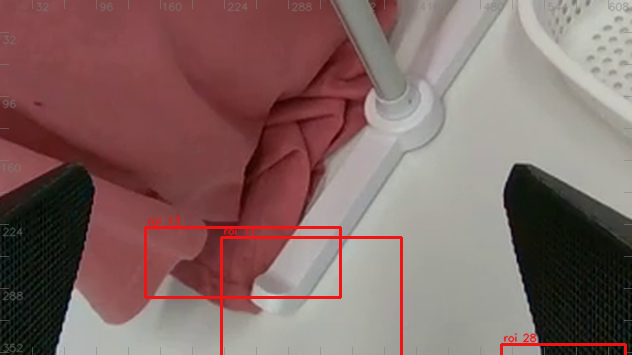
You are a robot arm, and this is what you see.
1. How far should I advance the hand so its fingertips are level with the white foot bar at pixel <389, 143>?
9.3 in along the approach axis.
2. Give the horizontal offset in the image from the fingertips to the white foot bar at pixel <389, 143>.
Around 2.6 in right.
